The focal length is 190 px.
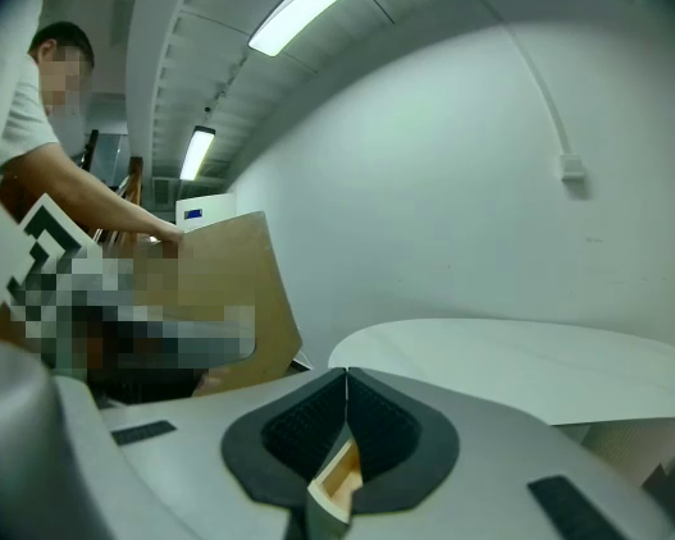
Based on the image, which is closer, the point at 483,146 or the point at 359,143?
the point at 483,146

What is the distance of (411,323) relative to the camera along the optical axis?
730 mm

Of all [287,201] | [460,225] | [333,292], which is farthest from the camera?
[287,201]

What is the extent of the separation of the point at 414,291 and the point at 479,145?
2.331 feet

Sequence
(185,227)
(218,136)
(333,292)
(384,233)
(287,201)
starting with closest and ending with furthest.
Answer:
(384,233) → (333,292) → (287,201) → (218,136) → (185,227)

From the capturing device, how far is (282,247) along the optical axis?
1680 millimetres

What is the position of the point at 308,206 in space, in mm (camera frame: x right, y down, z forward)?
(-217, -463, 1380)

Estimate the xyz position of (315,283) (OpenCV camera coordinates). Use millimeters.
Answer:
(-158, 97, 1395)

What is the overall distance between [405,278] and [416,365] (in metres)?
0.53

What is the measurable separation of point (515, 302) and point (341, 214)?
100.2 cm

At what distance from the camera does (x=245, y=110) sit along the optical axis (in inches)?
63.85

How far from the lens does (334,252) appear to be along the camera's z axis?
4.024 feet

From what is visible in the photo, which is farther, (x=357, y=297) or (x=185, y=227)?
(x=185, y=227)

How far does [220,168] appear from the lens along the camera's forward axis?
2.75 m

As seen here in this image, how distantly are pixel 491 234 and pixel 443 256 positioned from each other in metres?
0.21

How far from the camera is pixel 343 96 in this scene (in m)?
1.05

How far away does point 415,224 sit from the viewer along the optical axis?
84.5cm

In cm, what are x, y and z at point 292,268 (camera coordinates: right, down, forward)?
(-37.1, -1.7, 158.9)

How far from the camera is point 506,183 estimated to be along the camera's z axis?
1.817 feet

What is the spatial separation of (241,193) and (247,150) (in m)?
0.57

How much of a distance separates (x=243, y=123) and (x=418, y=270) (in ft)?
8.00

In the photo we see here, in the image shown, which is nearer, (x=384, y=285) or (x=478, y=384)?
(x=478, y=384)

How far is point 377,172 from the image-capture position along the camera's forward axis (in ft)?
3.14
